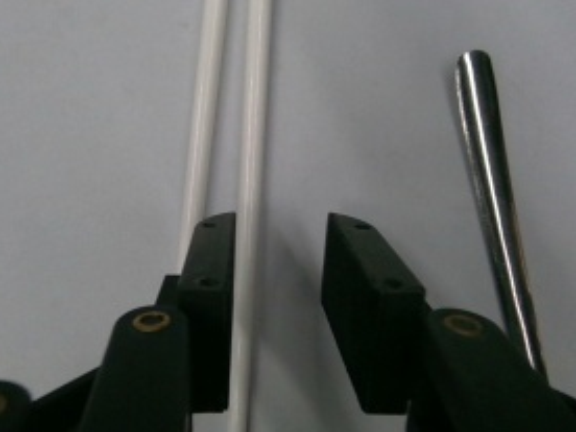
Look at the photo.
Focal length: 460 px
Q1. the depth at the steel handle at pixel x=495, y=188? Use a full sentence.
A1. Looking through the camera, the steel handle at pixel x=495, y=188 is about 12.5 centimeters away.

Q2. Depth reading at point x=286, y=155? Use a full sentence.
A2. The distance between the lens and point x=286, y=155 is 12.5 centimeters.

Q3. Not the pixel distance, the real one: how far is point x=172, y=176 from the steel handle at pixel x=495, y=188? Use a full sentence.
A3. The steel handle at pixel x=495, y=188 lies at a distance from point x=172, y=176 of about 8.6 centimeters.

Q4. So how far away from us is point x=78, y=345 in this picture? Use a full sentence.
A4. The camera sees point x=78, y=345 at a depth of 11.8 centimeters.

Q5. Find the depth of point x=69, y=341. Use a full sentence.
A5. The range from the camera to point x=69, y=341 is 11.8 centimeters.

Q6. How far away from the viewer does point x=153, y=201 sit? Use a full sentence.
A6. The distance from the camera to point x=153, y=201 comes out to 12.3 centimeters.

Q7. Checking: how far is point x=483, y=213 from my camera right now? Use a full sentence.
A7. The distance from the camera to point x=483, y=213 is 12.5 centimeters.

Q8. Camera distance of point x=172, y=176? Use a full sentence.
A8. Point x=172, y=176 has a depth from the camera of 12.4 centimeters.

